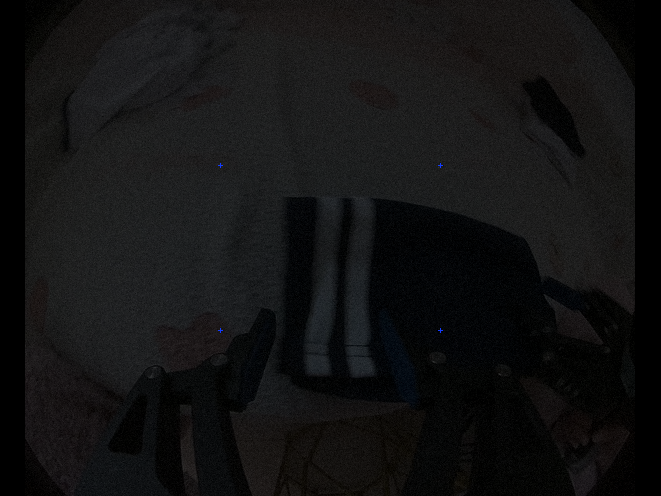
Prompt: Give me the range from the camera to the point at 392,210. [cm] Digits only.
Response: 15.3

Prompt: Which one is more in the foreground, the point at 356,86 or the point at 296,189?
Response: point at 296,189

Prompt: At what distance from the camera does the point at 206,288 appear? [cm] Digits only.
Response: 15.3

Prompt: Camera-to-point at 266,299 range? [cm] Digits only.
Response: 15.8

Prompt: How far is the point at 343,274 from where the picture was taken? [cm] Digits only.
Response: 14.9

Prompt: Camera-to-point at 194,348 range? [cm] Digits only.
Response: 13.9

